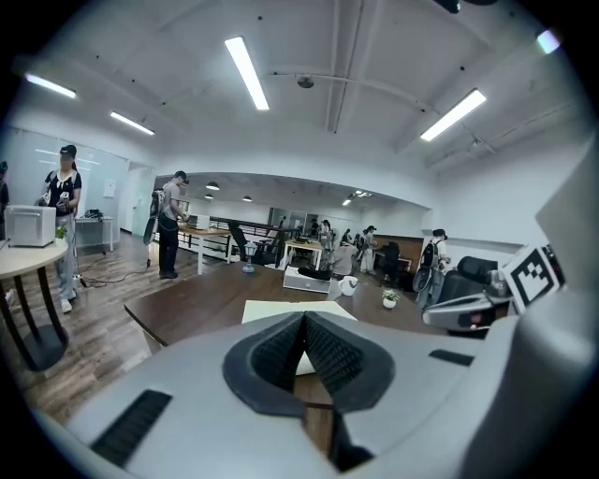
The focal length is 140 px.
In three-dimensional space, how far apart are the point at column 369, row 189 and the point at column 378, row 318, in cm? roughly 285.1 centimeters
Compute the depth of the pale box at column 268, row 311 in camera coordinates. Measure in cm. roughly 40.1 centimeters
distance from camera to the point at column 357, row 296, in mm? roughly 731 millimeters
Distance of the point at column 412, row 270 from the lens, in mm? roughly 3206 millimeters
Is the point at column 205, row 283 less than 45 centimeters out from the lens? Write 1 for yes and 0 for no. 0
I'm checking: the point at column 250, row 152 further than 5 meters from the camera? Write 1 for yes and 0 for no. 0
